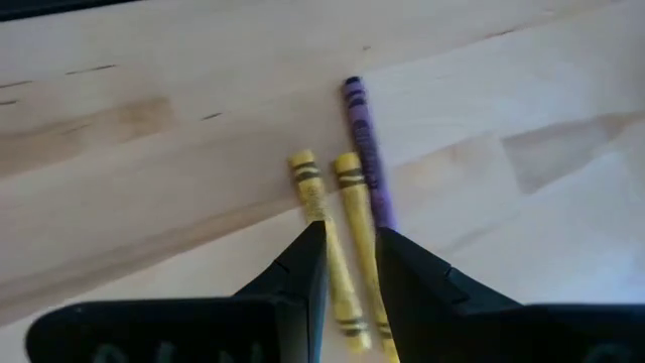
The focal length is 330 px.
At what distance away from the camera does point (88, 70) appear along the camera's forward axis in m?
0.115

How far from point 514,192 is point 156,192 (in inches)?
6.35

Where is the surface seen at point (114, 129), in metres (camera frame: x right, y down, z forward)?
(-0.076, -0.018, 0.115)

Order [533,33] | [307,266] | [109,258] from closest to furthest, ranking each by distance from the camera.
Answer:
[307,266] < [109,258] < [533,33]

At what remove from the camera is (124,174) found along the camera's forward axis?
0.372 ft

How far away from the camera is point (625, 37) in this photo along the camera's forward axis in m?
0.208

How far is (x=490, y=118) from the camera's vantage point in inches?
6.51

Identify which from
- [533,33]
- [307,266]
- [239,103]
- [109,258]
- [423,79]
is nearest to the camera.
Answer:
[307,266]

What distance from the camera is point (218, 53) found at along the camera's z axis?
0.129 m

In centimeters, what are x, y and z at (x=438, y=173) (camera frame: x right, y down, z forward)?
(5.1, -0.3, 15.1)

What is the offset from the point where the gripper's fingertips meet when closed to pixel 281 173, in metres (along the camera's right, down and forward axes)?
(-0.029, -0.021, 0.021)

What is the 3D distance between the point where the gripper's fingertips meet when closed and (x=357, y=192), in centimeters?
2.9

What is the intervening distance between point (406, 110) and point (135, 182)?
11.5cm

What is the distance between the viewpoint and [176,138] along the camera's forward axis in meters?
0.120

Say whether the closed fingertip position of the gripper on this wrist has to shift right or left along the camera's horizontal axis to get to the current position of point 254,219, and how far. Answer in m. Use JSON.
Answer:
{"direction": "left", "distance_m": 0.039}

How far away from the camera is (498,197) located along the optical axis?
0.160m

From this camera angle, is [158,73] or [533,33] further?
[533,33]

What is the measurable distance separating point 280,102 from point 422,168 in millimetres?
70

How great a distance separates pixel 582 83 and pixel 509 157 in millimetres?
77

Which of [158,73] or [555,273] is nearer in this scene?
[158,73]

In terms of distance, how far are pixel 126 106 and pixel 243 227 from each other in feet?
0.198

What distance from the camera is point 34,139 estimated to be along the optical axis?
0.107 m

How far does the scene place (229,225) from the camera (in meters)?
0.121

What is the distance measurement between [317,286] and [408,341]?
1.06 inches

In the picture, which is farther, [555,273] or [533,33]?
[533,33]

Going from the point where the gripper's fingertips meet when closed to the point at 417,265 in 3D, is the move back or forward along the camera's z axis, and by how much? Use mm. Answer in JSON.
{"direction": "back", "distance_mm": 33}

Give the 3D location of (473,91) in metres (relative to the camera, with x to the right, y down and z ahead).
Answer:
(0.073, -0.045, 0.165)
